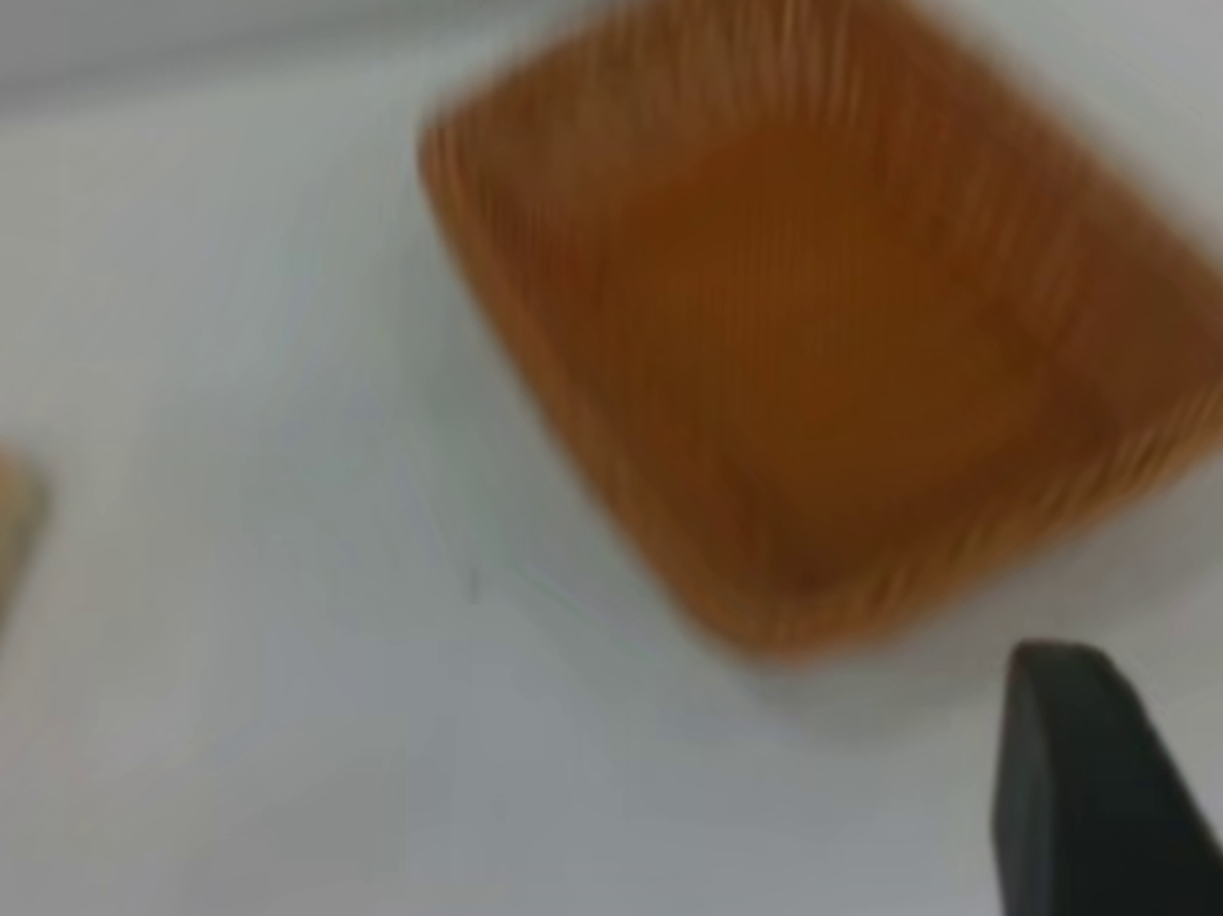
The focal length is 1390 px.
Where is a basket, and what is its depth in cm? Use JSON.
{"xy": [841, 321], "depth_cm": 54.6}
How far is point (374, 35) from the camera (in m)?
0.734
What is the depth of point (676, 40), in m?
0.584
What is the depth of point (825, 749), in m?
0.458
